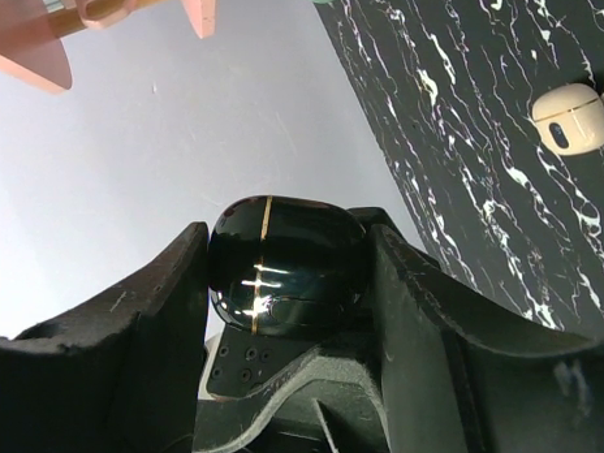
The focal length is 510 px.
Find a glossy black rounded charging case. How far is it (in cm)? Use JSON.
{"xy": [288, 259], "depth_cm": 13.1}
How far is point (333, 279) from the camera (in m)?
0.13
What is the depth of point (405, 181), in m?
0.72
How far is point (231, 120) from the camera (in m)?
0.79
